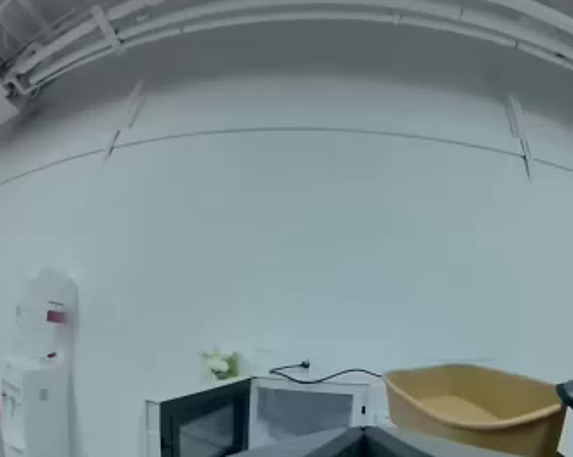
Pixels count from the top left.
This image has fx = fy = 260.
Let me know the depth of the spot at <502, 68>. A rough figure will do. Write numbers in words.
One hundred sixty-two centimetres
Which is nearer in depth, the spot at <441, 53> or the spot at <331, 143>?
The spot at <331, 143>
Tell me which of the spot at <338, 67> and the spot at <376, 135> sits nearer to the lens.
The spot at <376, 135>
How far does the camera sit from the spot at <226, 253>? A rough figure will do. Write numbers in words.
One hundred thirty-three centimetres
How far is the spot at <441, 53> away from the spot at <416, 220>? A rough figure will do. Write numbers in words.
One hundred sixty-one centimetres
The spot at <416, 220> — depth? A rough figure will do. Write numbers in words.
One hundred nineteen centimetres
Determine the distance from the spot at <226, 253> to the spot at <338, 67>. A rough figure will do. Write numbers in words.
One hundred fifty centimetres
